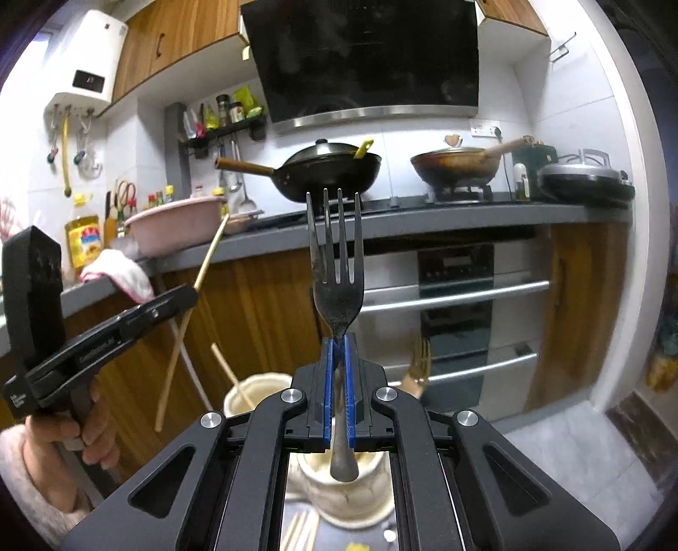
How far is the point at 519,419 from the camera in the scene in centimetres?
67.3

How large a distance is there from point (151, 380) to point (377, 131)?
1.203 m

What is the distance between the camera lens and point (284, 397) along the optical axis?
7.9cm

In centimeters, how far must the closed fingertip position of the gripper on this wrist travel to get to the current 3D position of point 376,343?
50.6

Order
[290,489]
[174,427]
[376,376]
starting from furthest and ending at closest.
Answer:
[174,427] → [290,489] → [376,376]

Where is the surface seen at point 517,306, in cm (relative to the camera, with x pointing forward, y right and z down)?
(55.8, 45.5, 6.6)

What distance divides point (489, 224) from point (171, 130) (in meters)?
1.361

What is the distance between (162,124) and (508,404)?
1.865 m

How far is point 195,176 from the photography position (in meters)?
1.067

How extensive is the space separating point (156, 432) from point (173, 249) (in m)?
0.487

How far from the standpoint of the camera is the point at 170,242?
0.536 metres

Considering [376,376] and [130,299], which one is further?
[130,299]

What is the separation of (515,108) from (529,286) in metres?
1.014

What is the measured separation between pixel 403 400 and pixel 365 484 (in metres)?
0.168

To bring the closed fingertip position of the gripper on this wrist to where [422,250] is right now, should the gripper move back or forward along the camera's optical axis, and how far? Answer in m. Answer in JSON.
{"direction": "forward", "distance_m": 0.417}

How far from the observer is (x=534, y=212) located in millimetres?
468

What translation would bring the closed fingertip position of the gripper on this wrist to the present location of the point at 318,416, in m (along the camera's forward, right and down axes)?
(-0.055, -0.008, 0.006)

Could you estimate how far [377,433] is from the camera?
0.068 metres

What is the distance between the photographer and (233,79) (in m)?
0.858

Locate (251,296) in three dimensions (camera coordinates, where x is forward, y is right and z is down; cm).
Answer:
(60.3, -21.3, 3.8)

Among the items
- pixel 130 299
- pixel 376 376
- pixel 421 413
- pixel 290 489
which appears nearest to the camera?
pixel 421 413

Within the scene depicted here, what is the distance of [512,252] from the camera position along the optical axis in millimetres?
526

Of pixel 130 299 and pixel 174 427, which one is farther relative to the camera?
pixel 174 427

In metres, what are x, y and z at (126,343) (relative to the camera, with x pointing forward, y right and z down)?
(0.111, -0.124, 0.037)

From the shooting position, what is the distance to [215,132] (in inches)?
35.72

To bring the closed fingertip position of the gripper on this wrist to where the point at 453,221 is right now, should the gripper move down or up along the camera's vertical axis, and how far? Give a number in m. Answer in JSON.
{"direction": "up", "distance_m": 0.159}
